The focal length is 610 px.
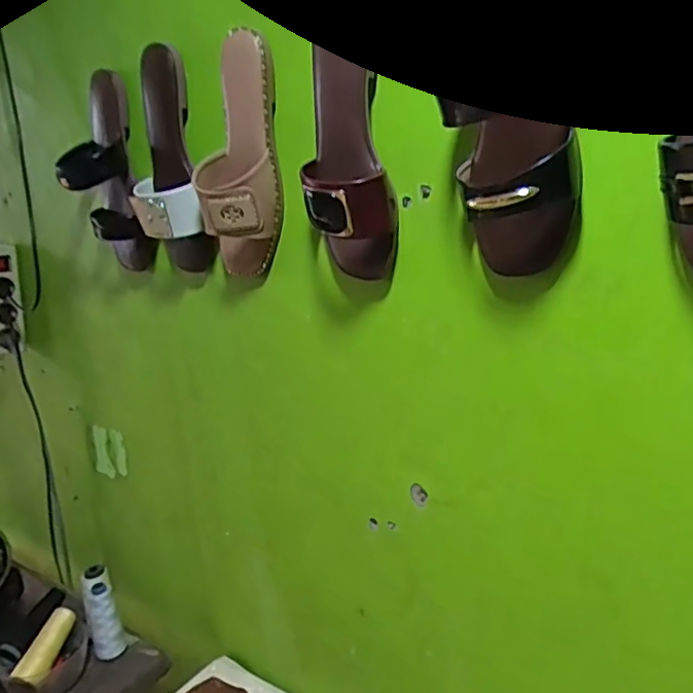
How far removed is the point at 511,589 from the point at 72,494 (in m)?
0.803

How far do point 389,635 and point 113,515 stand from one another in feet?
1.851

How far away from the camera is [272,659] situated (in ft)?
2.827

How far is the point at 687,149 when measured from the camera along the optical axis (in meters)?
0.379

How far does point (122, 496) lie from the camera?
3.346 ft

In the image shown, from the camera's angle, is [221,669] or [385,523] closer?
[385,523]

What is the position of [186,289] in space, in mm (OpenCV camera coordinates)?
(-195, -70, 750)

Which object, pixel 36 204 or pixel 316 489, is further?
pixel 36 204

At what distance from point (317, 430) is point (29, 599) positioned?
667mm

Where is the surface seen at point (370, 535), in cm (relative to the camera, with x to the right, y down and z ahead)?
(2.7, 20.8, 67.6)

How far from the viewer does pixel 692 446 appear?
0.459 metres

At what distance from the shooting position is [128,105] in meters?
0.726

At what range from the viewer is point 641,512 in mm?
491

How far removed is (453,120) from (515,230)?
9.3 centimetres

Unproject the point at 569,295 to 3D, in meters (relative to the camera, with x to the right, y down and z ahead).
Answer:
(0.175, -0.040, 0.483)

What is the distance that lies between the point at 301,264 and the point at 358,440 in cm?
19.7

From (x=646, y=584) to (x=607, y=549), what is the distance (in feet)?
0.125

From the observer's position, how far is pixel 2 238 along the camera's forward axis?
3.195 feet

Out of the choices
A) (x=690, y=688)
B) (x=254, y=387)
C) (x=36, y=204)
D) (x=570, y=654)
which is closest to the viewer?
(x=690, y=688)

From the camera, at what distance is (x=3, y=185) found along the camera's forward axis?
36.39 inches

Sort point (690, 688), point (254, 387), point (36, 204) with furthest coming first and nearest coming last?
point (36, 204) > point (254, 387) > point (690, 688)

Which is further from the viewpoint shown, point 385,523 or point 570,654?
point 385,523

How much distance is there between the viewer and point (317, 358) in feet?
2.181
